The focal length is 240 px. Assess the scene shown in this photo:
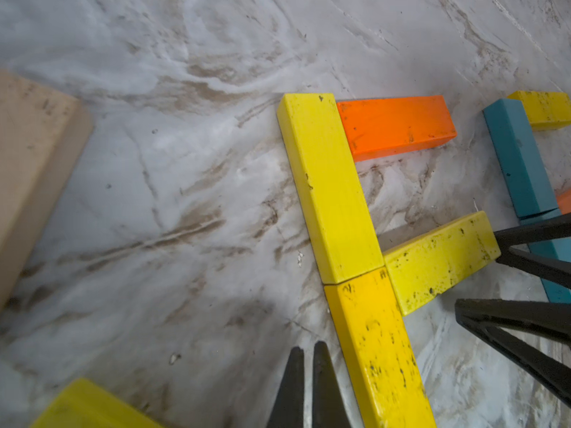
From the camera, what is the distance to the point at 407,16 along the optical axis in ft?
0.625

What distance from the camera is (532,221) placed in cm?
17.3

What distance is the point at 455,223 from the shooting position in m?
0.137

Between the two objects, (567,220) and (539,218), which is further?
(539,218)

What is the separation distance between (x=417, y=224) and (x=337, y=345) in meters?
0.084

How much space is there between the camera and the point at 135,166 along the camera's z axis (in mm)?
103

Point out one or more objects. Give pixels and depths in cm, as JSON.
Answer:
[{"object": "teal plank", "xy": [519, 159], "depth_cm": 17.5}]

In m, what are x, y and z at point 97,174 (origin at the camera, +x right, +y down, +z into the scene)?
(-0.073, -0.014, 0.099)

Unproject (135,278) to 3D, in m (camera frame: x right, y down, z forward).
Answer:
(-0.057, 0.023, 0.094)

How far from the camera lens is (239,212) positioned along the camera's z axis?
0.112 m

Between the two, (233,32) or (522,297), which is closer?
(233,32)

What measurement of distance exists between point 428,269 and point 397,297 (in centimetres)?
2.6

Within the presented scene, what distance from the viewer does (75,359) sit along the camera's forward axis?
0.084 meters

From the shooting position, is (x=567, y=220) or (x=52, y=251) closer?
(x=52, y=251)

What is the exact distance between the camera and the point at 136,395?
0.086m

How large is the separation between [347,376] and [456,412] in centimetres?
7.4

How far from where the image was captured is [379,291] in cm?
10.9

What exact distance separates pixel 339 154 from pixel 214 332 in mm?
94
